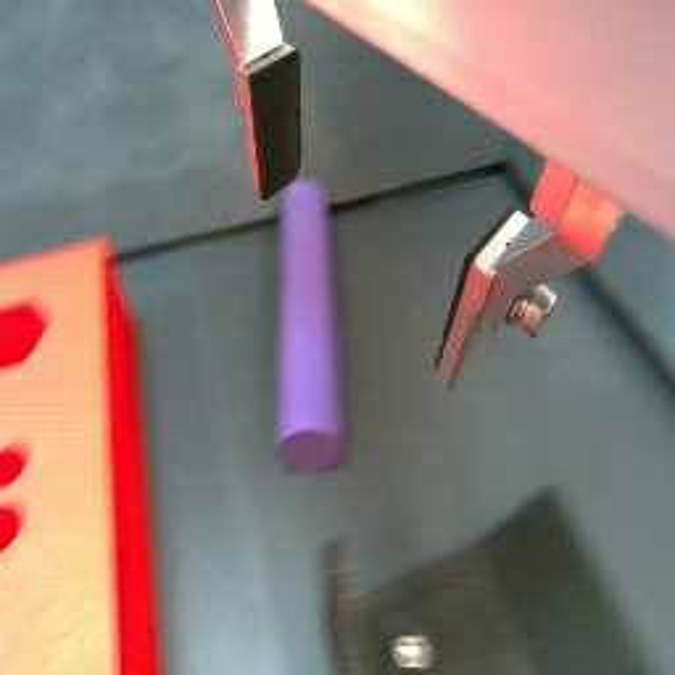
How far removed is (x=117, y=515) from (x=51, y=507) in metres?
0.02

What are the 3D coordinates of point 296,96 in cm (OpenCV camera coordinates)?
(-1.2, -6.6, 14.9)

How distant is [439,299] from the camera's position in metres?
0.28

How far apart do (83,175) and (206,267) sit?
0.305ft

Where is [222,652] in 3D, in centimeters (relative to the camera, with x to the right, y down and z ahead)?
(-4.6, 10.1, 17.6)

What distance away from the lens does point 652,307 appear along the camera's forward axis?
0.831ft

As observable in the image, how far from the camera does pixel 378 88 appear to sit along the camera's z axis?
312 mm

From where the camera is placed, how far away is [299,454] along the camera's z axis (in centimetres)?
20.7

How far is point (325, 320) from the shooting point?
233mm

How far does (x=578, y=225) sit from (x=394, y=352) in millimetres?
177

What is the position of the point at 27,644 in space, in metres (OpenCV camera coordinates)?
(-0.098, 0.074, 0.133)

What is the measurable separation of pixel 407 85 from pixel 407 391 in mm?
187

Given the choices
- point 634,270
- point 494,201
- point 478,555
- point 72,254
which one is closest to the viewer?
point 478,555

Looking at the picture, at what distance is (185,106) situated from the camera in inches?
11.22

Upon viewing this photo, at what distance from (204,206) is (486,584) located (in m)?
0.25

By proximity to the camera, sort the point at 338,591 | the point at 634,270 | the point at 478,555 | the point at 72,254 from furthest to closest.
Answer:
1. the point at 634,270
2. the point at 72,254
3. the point at 478,555
4. the point at 338,591

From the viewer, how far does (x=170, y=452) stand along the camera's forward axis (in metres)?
0.22

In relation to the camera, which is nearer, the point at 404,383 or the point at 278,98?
the point at 278,98

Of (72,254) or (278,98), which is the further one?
(72,254)

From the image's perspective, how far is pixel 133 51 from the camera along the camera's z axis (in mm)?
275

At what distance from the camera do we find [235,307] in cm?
27.4

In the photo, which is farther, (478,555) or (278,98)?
(478,555)

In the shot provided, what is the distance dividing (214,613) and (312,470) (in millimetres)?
67
